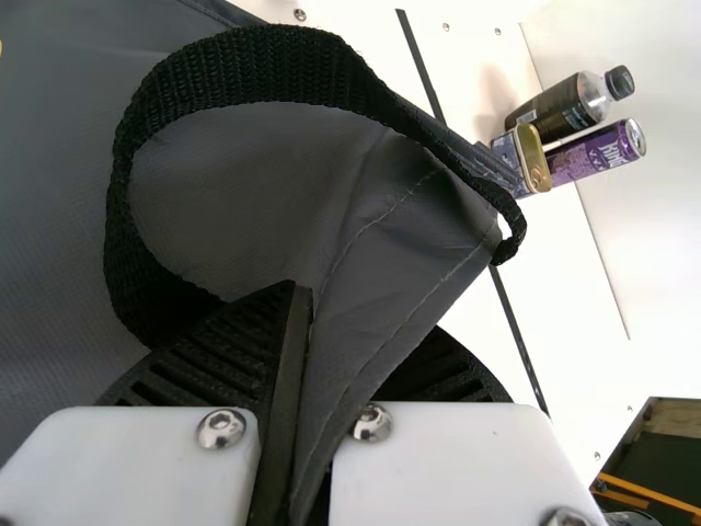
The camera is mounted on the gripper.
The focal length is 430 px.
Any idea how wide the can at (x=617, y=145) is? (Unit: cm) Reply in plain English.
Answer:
The physical width of the can at (x=617, y=145) comes out to 5.3 cm.
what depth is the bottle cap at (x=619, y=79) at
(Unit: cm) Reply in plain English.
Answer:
The range from the camera to the bottle cap at (x=619, y=79) is 54.0 cm.
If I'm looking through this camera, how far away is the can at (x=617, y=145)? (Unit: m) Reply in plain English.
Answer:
The camera is separated from the can at (x=617, y=145) by 0.550 m.
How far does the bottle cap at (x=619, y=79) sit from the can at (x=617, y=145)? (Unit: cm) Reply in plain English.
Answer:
The distance of the can at (x=617, y=145) from the bottle cap at (x=619, y=79) is about 8.2 cm.
